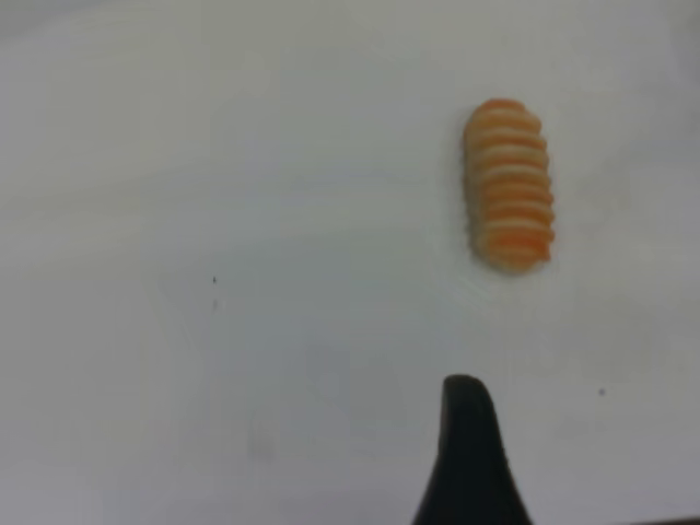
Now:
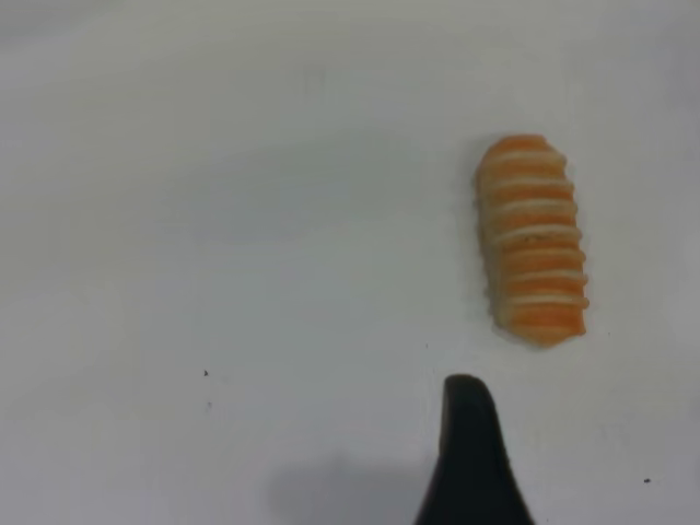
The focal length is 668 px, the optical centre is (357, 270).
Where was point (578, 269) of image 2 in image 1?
[546, 205]
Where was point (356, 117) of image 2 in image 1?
[362, 85]
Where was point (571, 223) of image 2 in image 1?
[542, 169]
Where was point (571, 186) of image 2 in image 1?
[544, 142]
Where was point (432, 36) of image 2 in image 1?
[431, 27]
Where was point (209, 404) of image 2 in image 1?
[216, 307]
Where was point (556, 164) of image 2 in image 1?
[531, 123]
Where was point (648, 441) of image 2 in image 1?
[605, 357]
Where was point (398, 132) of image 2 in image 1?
[398, 99]
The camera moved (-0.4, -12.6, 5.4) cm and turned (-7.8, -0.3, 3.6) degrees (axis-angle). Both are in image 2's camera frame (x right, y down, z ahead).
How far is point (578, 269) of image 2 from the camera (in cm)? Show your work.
Match in image 1: (546, 205)
Lens distortion: small
Corrected for the turn = (546, 205) rotated by (7.8, 0.3, -3.6) degrees = (547, 99)
Disparity in y = 99 - 269 = -170 px
Pixels from centre = 99 - 270 = -171 px
Depth = (focal length · move down - pixels from centre · move ahead) / disparity = (668 · (-12.6) - (-171) · 5.4) / (-170) = (-8416.8 - (-923.4)) / (-170) = -7493.4 / (-170) = 44.1 cm
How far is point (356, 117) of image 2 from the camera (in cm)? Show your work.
Match in image 1: (362, 85)
Lens distortion: small
Corrected for the turn = (362, 85) rotated by (7.8, 0.3, -3.6) degrees = (351, -17)
Disparity in y = -17 - 117 = -134 px
Pixels from centre = -17 - 270 = -287 px
Depth = (focal length · move down - pixels from centre · move ahead) / disparity = (668 · (-12.6) - (-287) · 5.4) / (-134) = (-8416.8 - (-1549.8)) / (-134) = -6867 / (-134) = 51.2 cm
